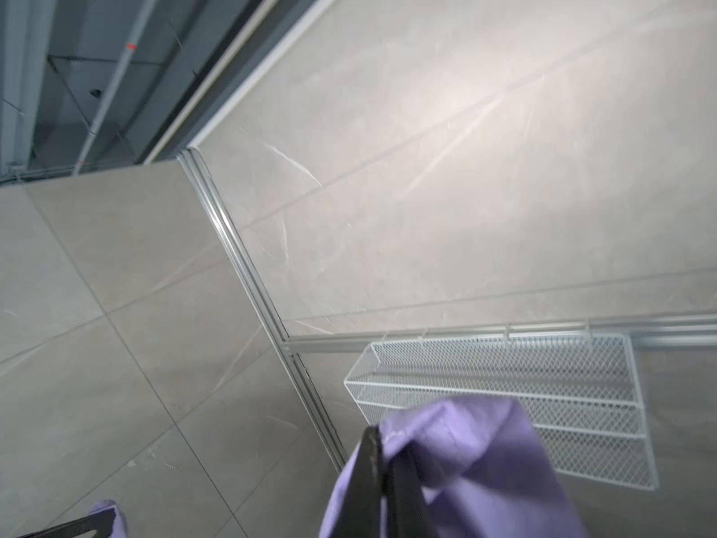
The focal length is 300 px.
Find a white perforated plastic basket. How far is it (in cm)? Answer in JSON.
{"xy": [571, 376], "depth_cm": 41.6}
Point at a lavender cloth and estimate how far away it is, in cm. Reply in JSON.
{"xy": [493, 492], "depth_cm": 9.2}
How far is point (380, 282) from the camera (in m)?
0.579
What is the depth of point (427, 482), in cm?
7.2
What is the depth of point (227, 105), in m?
0.598
